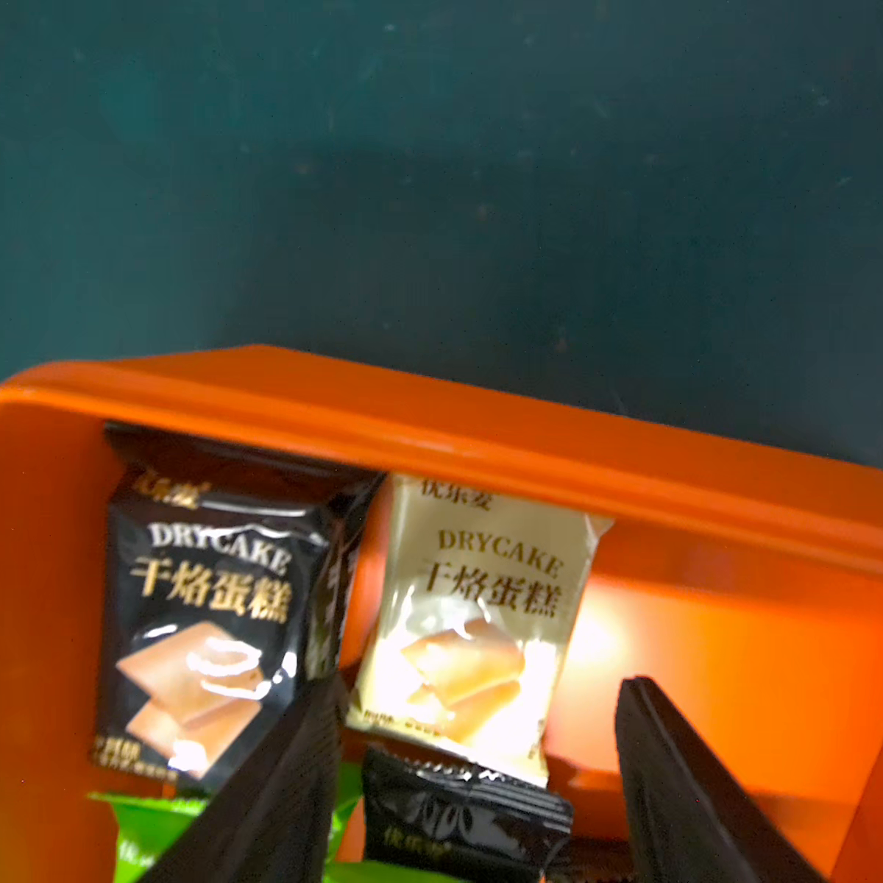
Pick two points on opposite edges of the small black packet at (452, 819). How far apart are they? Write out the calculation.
Physical size ≈ 5.0 cm
Edge pixels: (364, 801), (569, 843)
Size in the image = sqrt((569 - 364)^2 + (843 - 801)^2) = 209 px
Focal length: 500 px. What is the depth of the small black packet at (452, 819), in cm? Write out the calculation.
Distance from the camera = focal length * physical size / size in the image = 500 * 5.0 / 209 = 12.0 cm
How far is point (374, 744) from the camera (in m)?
0.121
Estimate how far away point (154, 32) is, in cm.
11.5
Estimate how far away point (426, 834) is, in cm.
11.8
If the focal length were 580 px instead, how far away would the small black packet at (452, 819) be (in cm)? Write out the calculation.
Distance from the camera = focal length * physical size / size in the image = 580 * 5.0 / 209 = 13.9 cm
